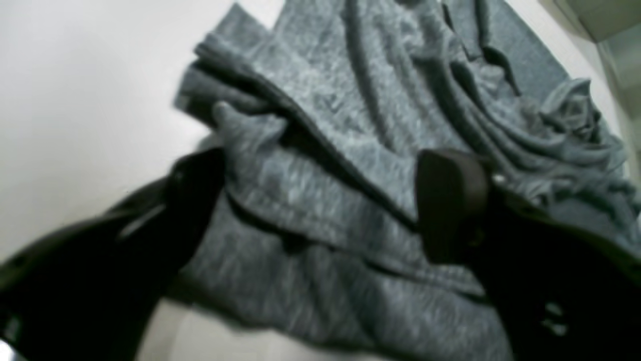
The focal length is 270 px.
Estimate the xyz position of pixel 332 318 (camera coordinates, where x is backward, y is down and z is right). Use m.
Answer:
(-0.125, 0.062, 0.003)

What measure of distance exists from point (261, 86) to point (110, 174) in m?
0.065

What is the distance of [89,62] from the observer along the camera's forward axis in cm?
10.3

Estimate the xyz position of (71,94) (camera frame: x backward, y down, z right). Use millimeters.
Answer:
(-99, -33, -94)

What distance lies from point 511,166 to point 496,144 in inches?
0.97

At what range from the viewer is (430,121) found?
8.15 inches

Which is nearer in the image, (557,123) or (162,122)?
(162,122)

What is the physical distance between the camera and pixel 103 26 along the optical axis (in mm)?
108

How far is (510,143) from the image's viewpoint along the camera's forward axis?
0.245 meters

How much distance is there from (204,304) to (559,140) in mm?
368

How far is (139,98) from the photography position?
11.0 cm

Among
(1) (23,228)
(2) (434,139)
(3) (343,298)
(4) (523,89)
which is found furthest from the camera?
(4) (523,89)

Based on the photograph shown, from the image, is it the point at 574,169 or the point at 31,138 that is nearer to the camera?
the point at 31,138

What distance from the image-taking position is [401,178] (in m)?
0.137

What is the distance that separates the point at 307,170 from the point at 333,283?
0.180 ft

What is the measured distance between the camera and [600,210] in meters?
0.348

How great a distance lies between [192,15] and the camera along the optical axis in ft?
0.413
